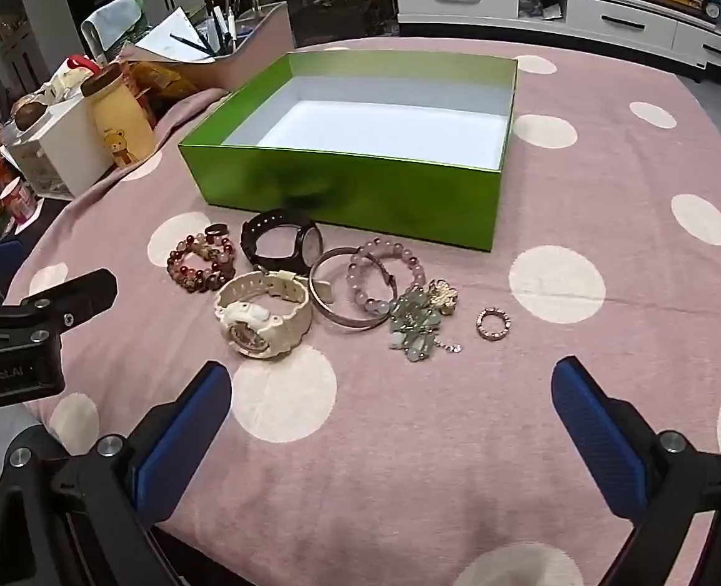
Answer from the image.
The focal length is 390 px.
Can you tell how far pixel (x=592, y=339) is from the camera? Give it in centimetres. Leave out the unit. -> 23.8
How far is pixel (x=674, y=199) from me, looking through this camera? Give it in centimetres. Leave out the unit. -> 28.9
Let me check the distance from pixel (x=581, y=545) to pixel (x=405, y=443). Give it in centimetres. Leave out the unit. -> 12.1
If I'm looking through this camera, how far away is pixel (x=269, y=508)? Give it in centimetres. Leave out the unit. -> 18.1
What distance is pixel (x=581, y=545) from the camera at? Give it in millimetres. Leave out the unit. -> 152
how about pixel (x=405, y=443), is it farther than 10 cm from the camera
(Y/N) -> Y.
